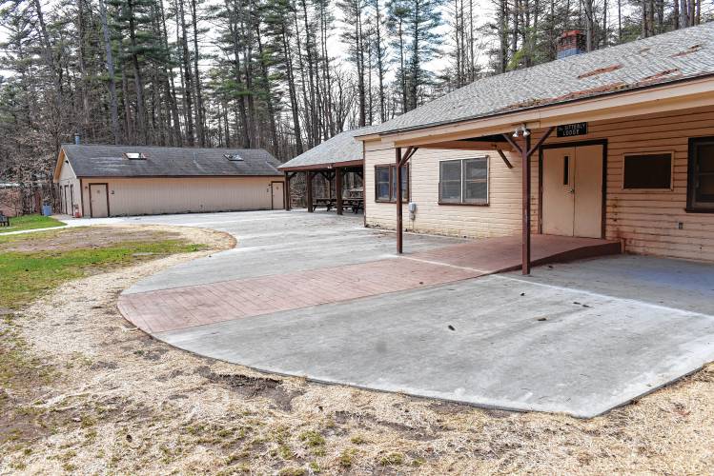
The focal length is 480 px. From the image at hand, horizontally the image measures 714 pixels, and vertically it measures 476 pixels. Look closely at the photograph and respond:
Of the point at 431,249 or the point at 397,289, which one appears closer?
the point at 397,289

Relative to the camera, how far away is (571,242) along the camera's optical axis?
8984 mm

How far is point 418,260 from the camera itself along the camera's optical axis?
28.0ft

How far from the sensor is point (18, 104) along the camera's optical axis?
37281mm

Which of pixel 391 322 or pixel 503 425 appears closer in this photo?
pixel 503 425

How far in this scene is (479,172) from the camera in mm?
11547

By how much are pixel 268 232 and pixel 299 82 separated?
86.4 ft

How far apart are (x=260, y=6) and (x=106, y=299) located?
32.8 m

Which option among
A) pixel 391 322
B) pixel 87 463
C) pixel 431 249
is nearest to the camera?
pixel 87 463

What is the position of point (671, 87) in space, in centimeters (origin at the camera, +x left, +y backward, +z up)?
(-355, -537, 171)

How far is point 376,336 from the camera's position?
175 inches

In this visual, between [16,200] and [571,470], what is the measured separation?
128 ft

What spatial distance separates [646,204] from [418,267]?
4.26 meters

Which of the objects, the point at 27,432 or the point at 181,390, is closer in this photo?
the point at 27,432

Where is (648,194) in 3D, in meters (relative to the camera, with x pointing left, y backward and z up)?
(-5.14, -8.38, 0.76)

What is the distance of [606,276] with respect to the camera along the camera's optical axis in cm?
684

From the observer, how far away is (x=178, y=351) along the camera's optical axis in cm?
420

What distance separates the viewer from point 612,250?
8789 millimetres

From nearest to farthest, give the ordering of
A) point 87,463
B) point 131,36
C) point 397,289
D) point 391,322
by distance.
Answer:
point 87,463 < point 391,322 < point 397,289 < point 131,36

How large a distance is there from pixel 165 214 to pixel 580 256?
25015mm

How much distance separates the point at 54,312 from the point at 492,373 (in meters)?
5.17

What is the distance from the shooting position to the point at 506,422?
2771 millimetres

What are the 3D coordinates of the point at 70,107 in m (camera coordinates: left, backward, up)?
(19.55, -32.41, 8.93)
